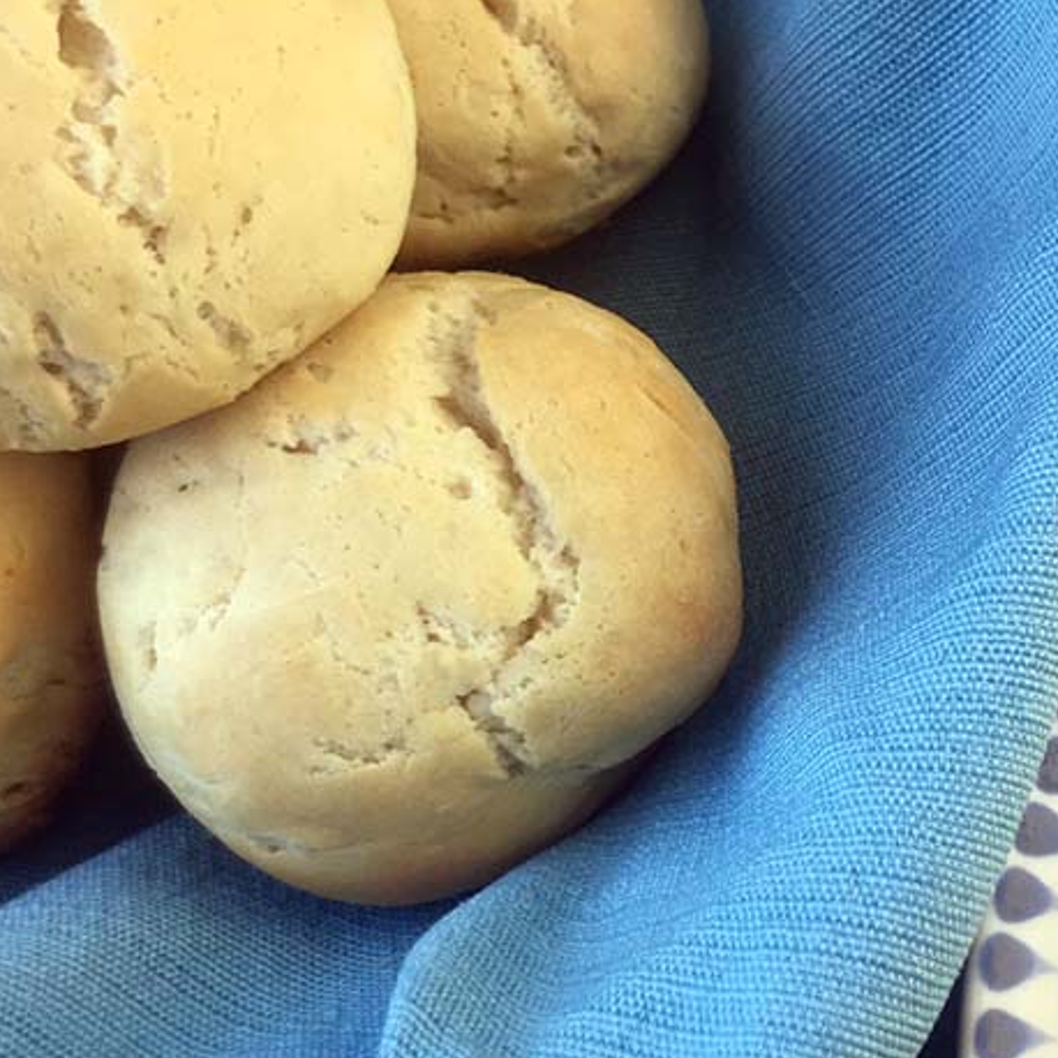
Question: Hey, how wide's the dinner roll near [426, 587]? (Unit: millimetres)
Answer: 72 millimetres

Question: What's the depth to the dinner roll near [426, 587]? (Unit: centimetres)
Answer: 31.1 centimetres

